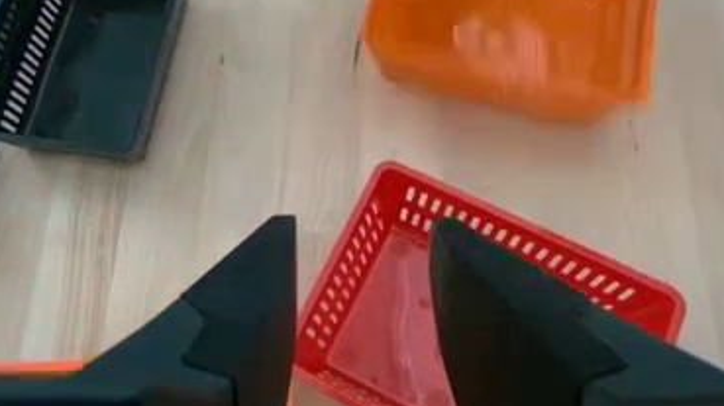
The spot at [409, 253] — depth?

36.4 cm.

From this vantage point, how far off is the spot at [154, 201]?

37.3 cm.

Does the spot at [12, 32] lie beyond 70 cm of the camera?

No.

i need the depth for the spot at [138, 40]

40.4 cm.

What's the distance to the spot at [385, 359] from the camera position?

34.7 cm.

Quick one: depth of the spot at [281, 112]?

39.0 cm.

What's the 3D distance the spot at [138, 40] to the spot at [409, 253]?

22.5 cm.

